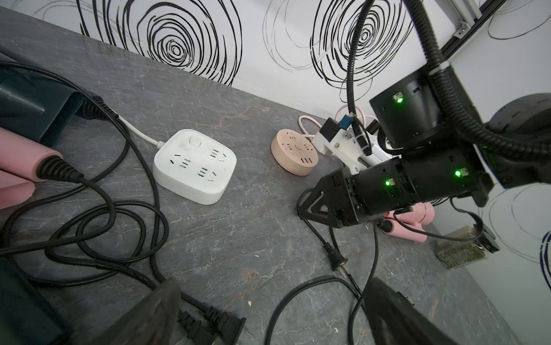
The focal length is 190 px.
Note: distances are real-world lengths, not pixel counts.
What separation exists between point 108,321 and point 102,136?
8.28 inches

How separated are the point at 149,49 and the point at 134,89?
0.535 feet

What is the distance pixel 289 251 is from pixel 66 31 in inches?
20.79

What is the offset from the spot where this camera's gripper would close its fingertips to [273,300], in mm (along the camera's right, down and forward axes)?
(0, 95, 143)

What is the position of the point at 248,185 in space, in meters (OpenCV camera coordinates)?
(-0.043, 0.017, 0.331)

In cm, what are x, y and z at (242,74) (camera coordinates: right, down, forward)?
(-8.5, -25.9, 53.7)

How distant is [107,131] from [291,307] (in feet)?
1.08

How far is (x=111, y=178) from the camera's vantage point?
23.2 centimetres

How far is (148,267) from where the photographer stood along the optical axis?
19.8 centimetres

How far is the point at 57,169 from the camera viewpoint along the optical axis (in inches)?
7.57

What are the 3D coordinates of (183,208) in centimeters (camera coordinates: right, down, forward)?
(-11.7, 4.2, 25.3)

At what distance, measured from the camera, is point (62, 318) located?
14.8 centimetres

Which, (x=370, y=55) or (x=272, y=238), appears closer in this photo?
(x=272, y=238)

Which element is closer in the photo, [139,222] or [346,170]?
[139,222]

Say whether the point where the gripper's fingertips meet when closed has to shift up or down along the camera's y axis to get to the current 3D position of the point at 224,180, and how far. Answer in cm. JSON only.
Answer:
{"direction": "up", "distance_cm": 4.2}

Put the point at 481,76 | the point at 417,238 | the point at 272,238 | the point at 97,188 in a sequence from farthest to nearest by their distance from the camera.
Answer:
the point at 481,76 > the point at 417,238 > the point at 272,238 > the point at 97,188

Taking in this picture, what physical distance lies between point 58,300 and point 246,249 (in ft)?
0.57

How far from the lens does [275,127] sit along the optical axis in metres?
0.49

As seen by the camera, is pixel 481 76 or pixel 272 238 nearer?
pixel 272 238

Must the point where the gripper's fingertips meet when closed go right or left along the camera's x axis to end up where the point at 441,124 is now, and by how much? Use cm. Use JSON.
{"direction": "right", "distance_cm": 15.4}

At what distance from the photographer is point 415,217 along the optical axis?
0.46m

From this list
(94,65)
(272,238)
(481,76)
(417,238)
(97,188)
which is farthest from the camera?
(481,76)

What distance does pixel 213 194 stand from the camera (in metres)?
0.26

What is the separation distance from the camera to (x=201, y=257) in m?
0.23

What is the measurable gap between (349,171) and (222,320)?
8.50 inches

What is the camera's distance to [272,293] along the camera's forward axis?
24.4 cm

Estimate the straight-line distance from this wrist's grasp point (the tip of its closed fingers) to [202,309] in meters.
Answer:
0.15
